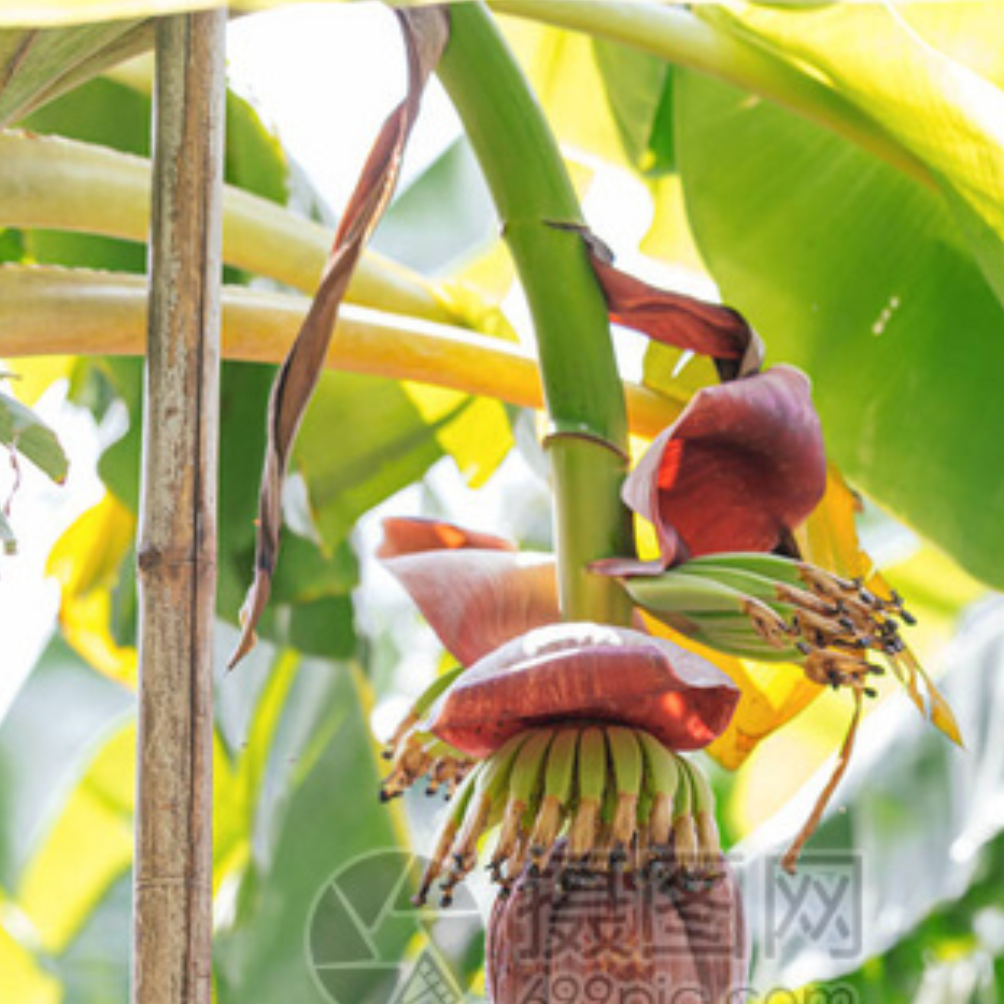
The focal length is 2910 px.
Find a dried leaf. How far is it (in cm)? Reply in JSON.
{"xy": [330, 305], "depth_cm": 120.5}
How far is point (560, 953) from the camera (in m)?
1.204
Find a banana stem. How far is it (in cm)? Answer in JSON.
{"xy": [550, 308], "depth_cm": 128.7}
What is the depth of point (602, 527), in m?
1.262
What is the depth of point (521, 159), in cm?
130.6
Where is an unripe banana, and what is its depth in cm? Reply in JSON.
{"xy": [521, 792], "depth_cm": 124.2}
